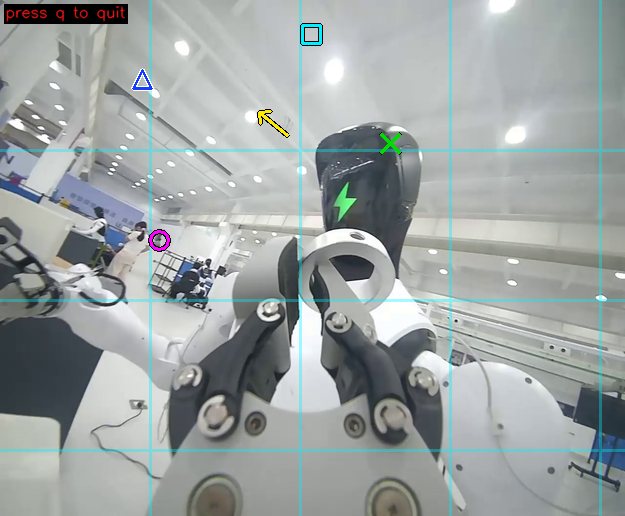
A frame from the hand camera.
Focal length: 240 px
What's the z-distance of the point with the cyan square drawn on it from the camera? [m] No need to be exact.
3.7 meters
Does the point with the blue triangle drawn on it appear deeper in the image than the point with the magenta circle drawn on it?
no
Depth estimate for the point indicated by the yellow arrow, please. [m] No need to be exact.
5.4 meters
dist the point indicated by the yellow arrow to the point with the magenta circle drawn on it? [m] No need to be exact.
5.0 meters
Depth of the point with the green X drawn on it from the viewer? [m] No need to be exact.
0.3 meters
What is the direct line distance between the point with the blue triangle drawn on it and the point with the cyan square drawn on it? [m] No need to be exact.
4.7 meters
